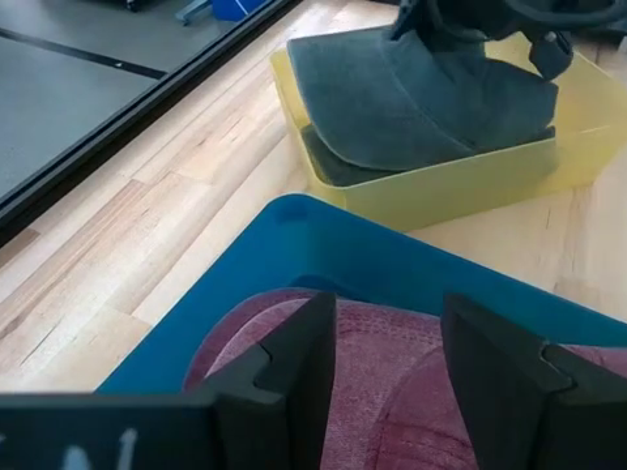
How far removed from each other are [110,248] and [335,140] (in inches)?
7.67

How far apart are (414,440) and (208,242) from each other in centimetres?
22.8

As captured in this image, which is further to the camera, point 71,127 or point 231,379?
point 71,127

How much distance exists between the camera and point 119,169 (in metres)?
0.406

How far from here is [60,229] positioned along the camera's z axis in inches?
14.24

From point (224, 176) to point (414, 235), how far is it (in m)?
0.180

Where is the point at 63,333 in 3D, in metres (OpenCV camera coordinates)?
(-0.169, 0.067, 0.301)

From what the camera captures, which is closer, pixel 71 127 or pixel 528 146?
pixel 528 146

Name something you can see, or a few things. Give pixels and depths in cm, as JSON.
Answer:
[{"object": "yellow bin", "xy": [584, 144], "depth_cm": 29.5}, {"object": "grey-green hat", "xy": [440, 92], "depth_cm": 30.6}]

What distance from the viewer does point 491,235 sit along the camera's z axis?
0.322 metres

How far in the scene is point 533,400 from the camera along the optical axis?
5.9 cm

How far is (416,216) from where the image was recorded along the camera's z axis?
31.5cm

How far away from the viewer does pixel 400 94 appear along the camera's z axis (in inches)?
12.13

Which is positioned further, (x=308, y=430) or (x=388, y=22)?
(x=388, y=22)

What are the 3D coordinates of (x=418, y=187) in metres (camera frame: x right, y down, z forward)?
(0.073, -0.033, 0.287)

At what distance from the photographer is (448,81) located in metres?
0.305

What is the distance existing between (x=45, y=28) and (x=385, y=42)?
11.362 feet

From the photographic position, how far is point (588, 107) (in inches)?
13.35
